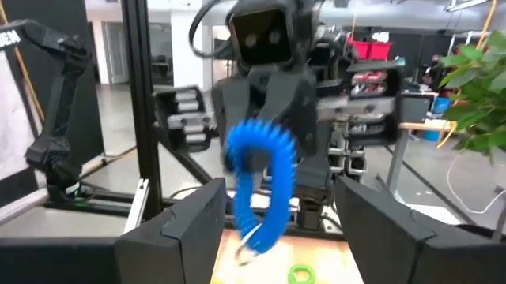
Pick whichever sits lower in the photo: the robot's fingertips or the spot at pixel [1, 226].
the spot at pixel [1, 226]
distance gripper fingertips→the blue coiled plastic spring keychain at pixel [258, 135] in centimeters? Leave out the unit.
2.6
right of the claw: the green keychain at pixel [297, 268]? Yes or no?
yes
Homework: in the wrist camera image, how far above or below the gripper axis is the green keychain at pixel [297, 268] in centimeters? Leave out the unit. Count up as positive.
-33.0
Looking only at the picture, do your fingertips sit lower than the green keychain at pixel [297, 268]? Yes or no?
no
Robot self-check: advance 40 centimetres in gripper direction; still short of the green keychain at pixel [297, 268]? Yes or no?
no
